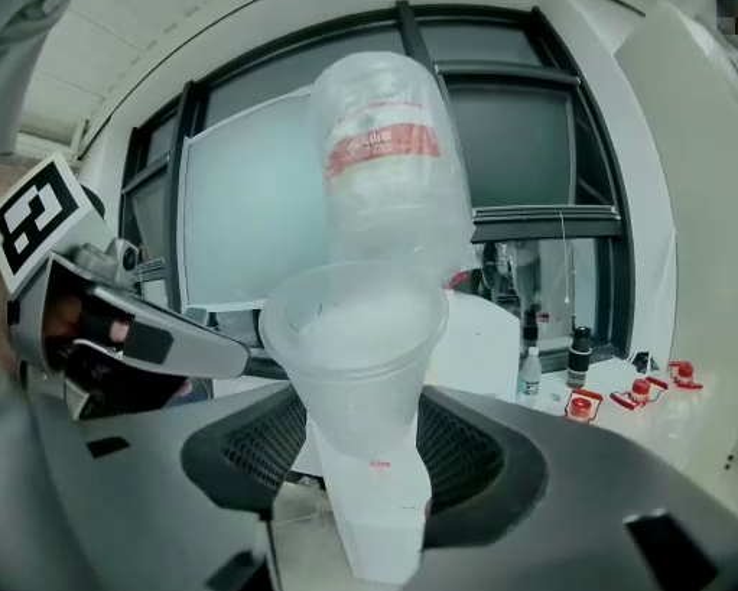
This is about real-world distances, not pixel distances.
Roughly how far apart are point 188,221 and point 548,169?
86.25 inches

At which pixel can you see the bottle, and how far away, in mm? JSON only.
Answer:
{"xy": [390, 165], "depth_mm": 281}

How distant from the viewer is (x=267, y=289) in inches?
43.65

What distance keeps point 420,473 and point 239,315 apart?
1259mm

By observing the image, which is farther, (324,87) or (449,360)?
(324,87)

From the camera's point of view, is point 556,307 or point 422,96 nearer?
point 422,96

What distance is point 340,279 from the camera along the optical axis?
9.6cm

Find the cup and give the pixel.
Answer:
(357,369)

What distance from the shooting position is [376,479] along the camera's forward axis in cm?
33.6

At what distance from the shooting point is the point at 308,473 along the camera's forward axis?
701 mm

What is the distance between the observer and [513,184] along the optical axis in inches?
35.19

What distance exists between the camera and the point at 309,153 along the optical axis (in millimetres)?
973

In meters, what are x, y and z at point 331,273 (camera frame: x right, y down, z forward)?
(-0.017, -0.010, 0.095)

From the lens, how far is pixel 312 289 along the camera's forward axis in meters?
0.09

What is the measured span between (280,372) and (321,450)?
85.0cm

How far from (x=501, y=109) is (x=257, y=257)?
1.55 m

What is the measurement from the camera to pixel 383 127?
0.28 metres

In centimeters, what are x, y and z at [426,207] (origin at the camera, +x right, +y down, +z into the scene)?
(8.3, -12.6, 29.2)

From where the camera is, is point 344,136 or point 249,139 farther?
point 249,139
